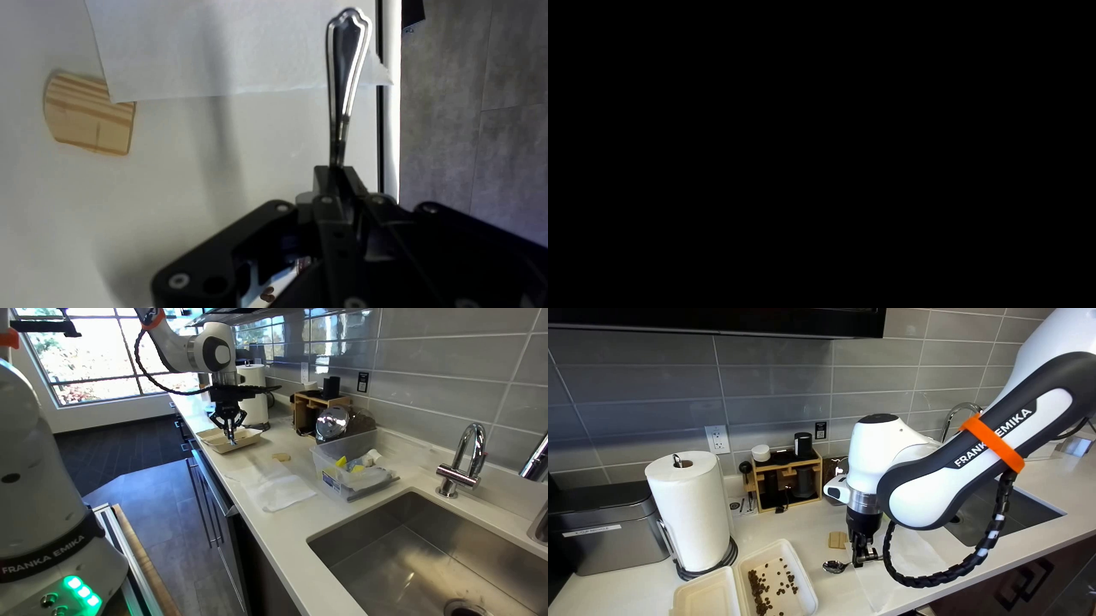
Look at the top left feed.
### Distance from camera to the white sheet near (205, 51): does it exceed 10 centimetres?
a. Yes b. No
a

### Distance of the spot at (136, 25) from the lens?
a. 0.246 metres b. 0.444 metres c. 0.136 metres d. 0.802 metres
a

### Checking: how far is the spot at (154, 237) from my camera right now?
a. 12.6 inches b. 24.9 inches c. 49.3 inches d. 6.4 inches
a

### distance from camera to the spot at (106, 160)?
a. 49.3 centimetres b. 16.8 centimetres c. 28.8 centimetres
c

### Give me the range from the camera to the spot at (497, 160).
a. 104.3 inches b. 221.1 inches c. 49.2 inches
c

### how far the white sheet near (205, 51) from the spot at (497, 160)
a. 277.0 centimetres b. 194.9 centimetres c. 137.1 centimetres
c

